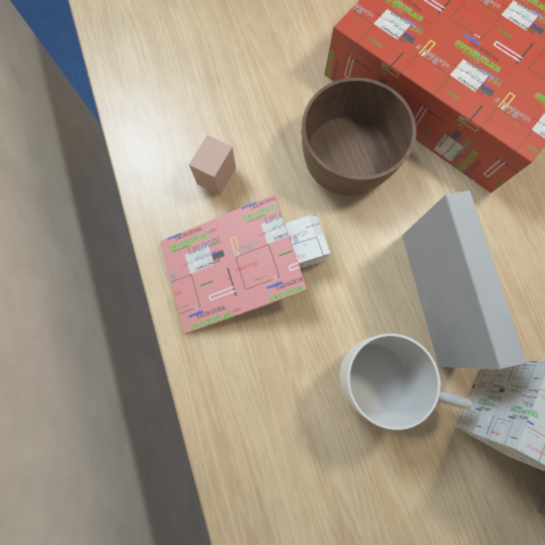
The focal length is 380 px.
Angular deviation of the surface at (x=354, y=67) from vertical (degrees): 0
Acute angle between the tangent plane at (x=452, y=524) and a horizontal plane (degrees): 0
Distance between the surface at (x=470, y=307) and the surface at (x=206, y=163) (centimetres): 28.7
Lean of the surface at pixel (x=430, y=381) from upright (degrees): 1
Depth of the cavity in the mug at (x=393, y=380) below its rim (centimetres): 6.6
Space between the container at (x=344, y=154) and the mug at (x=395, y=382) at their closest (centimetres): 15.6
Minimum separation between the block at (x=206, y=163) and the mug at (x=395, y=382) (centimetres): 22.3
